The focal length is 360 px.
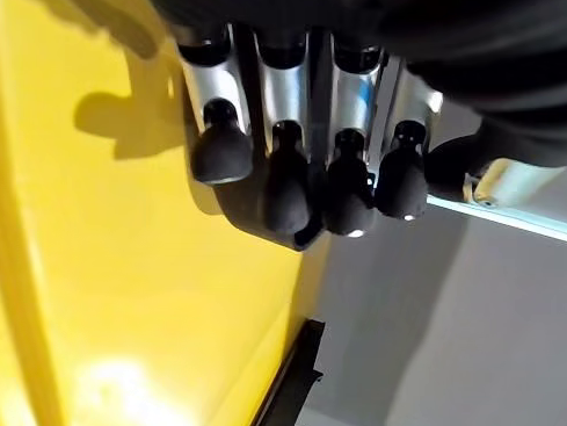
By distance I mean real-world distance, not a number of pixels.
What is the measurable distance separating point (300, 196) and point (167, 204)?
7.8 centimetres

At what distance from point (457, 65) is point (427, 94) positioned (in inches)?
1.83

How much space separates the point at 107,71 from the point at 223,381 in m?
0.252

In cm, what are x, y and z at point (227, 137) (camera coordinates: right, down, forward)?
(-1.6, -2.2, 11.2)

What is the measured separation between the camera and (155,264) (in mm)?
173

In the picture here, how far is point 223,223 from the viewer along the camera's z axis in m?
0.219

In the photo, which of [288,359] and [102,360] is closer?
[102,360]

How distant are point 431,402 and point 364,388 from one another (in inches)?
6.83

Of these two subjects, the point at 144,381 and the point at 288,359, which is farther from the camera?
the point at 288,359

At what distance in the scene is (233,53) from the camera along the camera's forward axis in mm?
108

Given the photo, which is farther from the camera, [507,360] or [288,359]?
[507,360]

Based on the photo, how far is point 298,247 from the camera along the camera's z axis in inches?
6.92

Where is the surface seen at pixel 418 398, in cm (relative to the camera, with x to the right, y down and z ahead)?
(34.7, 48.1, 88.9)

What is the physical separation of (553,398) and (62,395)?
3.278 ft

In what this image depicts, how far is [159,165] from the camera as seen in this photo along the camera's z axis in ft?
0.510

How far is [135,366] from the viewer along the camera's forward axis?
0.180 meters

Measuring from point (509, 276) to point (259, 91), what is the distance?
0.768 m

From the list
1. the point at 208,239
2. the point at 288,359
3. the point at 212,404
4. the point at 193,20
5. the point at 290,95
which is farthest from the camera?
the point at 288,359

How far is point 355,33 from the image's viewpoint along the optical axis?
0.069 metres

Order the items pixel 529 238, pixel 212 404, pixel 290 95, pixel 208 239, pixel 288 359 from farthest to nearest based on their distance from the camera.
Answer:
1. pixel 529 238
2. pixel 288 359
3. pixel 212 404
4. pixel 208 239
5. pixel 290 95

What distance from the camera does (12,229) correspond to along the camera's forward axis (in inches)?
4.36

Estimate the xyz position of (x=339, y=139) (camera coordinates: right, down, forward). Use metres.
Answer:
(0.019, -0.024, 0.121)

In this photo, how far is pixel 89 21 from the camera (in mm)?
113
